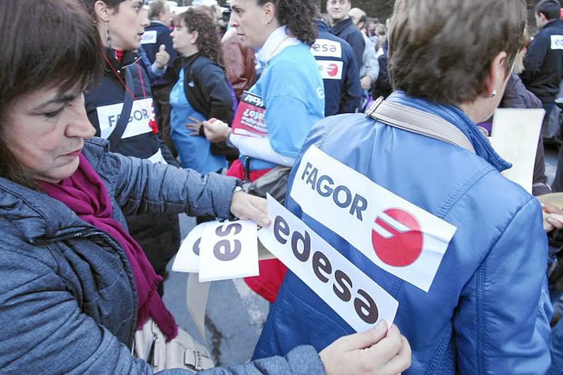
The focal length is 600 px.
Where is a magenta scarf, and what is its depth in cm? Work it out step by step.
Location: (102, 218)
Edge pixels: (72, 174), (176, 334)
Size in the image = sqrt((176 - 72)^2 + (334 - 174)^2) = 191 px
True size: about 36.3 cm
Depth = focal length * true size / size in the image = 600 * 36.3 / 191 = 114.0 cm
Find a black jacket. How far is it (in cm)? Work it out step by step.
Location: (135, 146)
Edge pixels: (108, 48), (163, 271)
Size in the image = sqrt((163 - 108)^2 + (271 - 48)^2) = 230 px
True size: about 69.1 cm
Depth = focal length * true size / size in the image = 600 * 69.1 / 230 = 180.3 cm
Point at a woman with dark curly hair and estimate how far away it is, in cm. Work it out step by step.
Location: (200, 91)
Edge pixels: (196, 8), (203, 172)
Size in the image = sqrt((203 - 196)^2 + (172 - 8)^2) = 164 px
True size: about 74.1 cm
Depth = focal length * true size / size in the image = 600 * 74.1 / 164 = 271.1 cm
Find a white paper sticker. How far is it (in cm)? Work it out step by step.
Location: (372, 218)
Edge pixels: (298, 168), (439, 263)
Size in the image = sqrt((439 - 298)^2 + (263 - 168)^2) = 170 px
True size: about 30.0 cm
Depth = focal length * true size / size in the image = 600 * 30.0 / 170 = 105.9 cm
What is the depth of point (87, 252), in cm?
97.6
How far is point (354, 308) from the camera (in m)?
1.072
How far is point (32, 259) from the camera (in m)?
0.890
